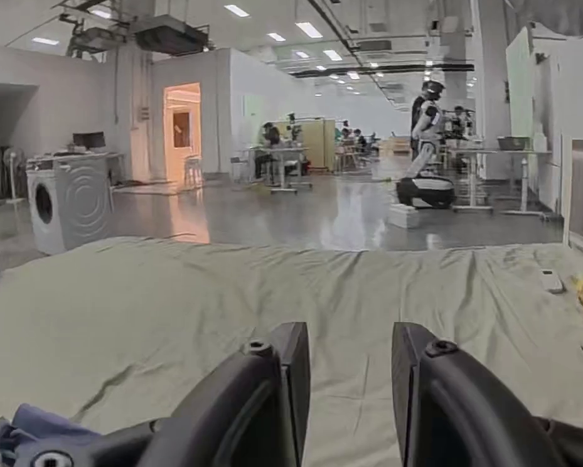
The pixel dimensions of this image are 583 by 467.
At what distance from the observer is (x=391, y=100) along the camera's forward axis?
7063 millimetres

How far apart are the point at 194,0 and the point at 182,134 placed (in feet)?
10.338

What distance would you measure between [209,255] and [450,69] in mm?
7195

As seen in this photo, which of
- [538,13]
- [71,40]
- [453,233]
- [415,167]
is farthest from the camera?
[71,40]

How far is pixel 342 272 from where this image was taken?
1.074 metres

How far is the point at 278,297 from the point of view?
931 mm

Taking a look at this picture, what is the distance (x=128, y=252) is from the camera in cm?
136.2

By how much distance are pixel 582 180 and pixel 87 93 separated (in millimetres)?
8692

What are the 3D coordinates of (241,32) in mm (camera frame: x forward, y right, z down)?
(7726, -1365, -4807)

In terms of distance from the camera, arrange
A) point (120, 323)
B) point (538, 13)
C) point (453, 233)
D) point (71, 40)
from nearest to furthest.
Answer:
point (120, 323)
point (538, 13)
point (453, 233)
point (71, 40)

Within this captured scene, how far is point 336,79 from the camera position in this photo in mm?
7456

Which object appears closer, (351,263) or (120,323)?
(120,323)

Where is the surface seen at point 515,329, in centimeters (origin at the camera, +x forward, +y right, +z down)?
(63.4, 45.5, 22.0)

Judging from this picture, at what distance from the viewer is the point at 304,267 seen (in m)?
1.137

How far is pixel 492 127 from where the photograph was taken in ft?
16.446

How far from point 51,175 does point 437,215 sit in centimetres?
382.6

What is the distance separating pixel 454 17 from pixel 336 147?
12.785 ft

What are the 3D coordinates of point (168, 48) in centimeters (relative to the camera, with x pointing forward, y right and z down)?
(687.5, -285.4, -391.1)

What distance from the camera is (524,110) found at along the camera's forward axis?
3.368 meters

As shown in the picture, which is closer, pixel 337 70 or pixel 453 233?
pixel 453 233

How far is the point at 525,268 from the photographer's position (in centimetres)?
91.9

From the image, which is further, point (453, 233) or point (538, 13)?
point (453, 233)

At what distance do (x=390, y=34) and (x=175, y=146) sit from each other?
18.428ft
